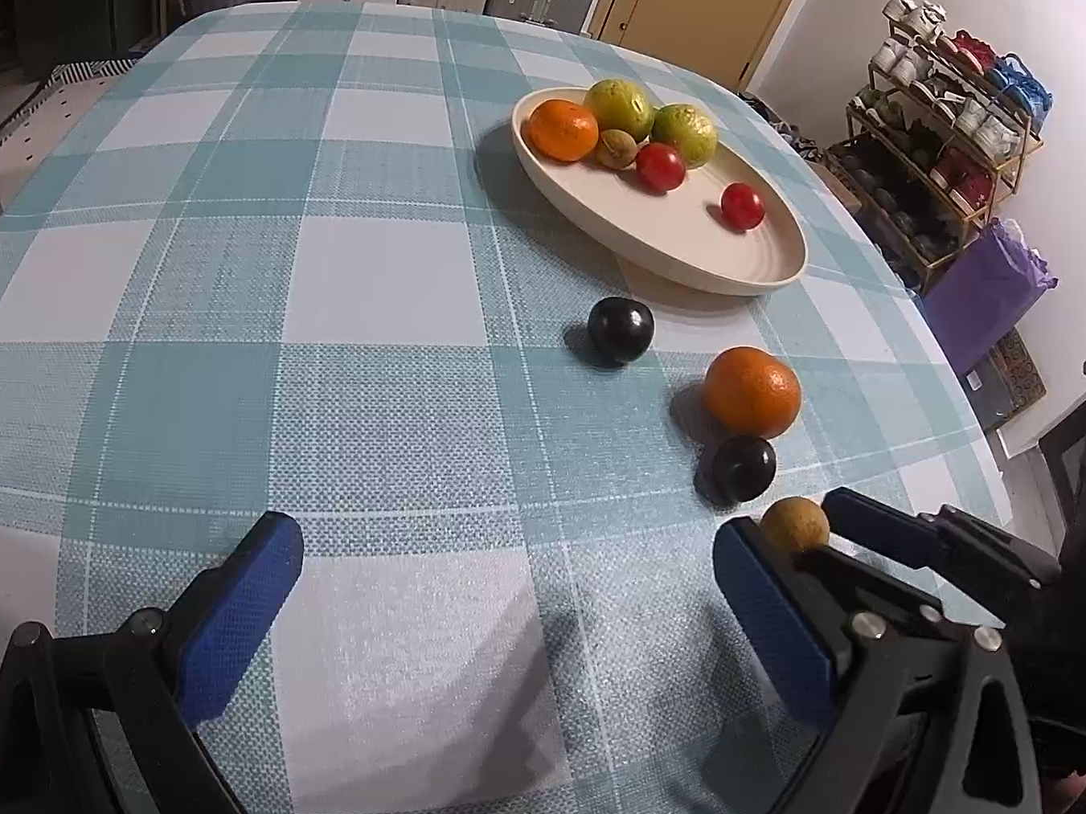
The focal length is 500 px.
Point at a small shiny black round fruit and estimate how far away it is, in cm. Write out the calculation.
Location: (621, 325)
Opposite edges: (588, 317), (650, 341)
Size in the image = √((650 - 588)² + (341 - 317)²) = 66 px
Real size ≈ 2.6 cm
Distance from the camera = focal length · real size / size in the image = 500 · 2.6 / 66 = 19.7 cm
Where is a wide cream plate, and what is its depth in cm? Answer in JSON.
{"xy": [674, 235], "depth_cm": 26.2}
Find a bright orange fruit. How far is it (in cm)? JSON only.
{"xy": [563, 129], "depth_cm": 25.4}
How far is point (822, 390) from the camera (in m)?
0.228
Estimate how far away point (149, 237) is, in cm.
17.3
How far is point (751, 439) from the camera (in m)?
0.166
